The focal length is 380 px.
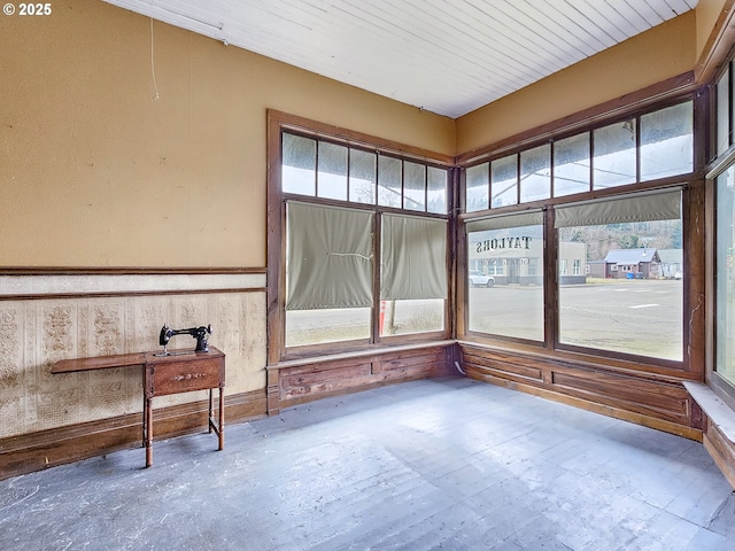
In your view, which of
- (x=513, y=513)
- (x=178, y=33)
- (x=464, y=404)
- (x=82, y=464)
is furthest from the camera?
(x=464, y=404)

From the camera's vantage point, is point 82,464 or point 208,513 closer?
point 208,513

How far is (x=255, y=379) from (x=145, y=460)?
41.6 inches

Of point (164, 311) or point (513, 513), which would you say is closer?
point (513, 513)

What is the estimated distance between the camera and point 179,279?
10.4ft

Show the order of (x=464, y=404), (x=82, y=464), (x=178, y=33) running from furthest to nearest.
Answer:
(x=464, y=404) > (x=178, y=33) > (x=82, y=464)

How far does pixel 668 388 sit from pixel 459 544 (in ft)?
8.02

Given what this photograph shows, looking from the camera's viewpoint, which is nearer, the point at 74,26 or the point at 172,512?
the point at 172,512

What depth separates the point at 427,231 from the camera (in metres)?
4.82

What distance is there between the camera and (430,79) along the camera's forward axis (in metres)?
4.06

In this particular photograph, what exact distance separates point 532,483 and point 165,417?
2750mm

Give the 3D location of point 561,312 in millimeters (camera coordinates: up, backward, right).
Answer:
(-392, -3984, 2030)

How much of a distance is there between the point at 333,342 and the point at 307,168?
6.15ft

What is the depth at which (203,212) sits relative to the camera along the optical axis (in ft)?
10.8

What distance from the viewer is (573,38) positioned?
3.36 m

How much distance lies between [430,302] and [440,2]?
3181 mm

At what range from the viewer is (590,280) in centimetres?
374

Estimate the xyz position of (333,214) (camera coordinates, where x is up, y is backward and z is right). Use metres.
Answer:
(0.65, -4.04, -0.36)

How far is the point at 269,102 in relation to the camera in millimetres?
3625

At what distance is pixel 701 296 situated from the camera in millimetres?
2996

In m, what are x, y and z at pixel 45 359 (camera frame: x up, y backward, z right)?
(-0.59, -2.66, -2.25)

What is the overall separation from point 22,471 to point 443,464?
2.82 m

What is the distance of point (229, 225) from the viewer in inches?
134
